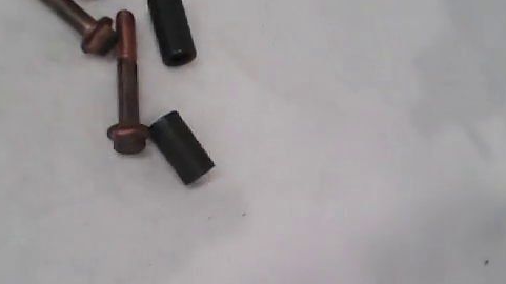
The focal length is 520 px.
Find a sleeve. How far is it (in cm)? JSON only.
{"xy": [181, 147], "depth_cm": 25.7}
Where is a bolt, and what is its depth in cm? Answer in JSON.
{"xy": [127, 80], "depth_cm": 26.2}
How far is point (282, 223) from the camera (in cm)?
28.2
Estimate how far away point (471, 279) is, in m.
0.313
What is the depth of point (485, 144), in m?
0.345
